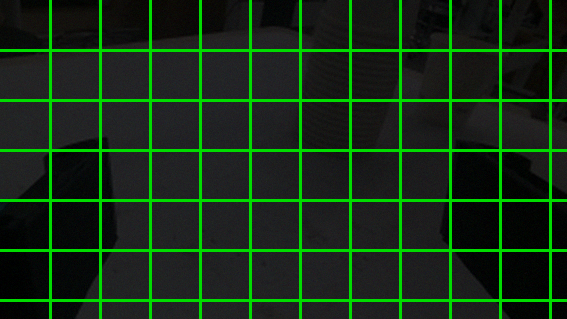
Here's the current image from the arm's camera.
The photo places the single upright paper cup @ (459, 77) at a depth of 42.2 centimetres.
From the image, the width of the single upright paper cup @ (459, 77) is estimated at 6.6 centimetres.
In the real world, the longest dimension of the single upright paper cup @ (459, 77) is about 9.5 centimetres.
